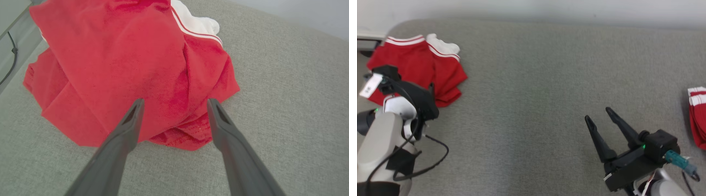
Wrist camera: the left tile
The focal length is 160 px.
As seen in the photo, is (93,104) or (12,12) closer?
(93,104)

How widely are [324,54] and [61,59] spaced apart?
31.4 cm

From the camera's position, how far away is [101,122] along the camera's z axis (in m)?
0.14

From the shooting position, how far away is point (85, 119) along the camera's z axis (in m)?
0.14

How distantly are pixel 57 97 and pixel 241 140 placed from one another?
0.15m

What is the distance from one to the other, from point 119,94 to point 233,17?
200 mm

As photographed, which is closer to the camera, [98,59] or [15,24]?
[98,59]

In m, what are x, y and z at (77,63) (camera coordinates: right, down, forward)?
(-0.084, -0.030, 0.135)

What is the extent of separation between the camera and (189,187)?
0.15 meters

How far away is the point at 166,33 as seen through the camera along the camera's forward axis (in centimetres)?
14.6

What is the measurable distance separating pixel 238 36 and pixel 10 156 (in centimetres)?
30.0

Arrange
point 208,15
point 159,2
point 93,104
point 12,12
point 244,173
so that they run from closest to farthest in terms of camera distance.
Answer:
point 244,173
point 93,104
point 159,2
point 208,15
point 12,12

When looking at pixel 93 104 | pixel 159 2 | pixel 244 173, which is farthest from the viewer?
pixel 159 2

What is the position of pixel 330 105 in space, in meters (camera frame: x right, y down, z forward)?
(0.178, 0.009, 0.177)

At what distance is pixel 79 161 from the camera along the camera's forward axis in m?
0.16

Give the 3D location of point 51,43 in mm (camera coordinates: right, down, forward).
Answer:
(-113, -50, 140)

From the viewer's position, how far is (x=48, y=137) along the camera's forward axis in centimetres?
16.5

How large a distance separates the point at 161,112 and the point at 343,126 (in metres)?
0.20

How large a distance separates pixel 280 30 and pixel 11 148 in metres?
0.36

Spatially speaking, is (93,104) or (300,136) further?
(300,136)

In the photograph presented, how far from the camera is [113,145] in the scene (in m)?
0.07

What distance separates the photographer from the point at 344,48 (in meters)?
0.21

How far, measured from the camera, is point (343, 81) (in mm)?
190
